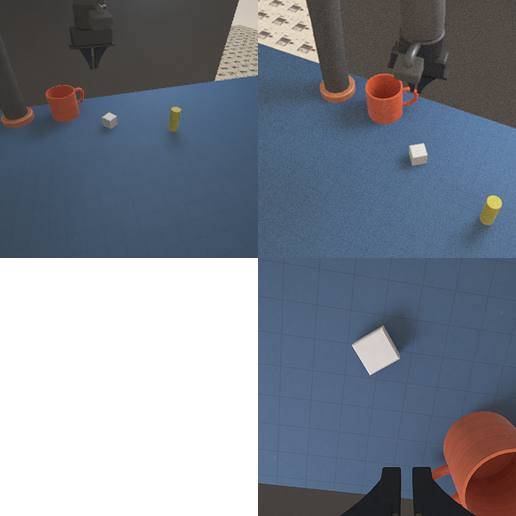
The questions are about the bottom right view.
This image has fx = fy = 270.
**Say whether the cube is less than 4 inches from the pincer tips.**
no

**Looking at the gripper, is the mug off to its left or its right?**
right

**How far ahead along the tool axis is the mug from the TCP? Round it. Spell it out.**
seven inches

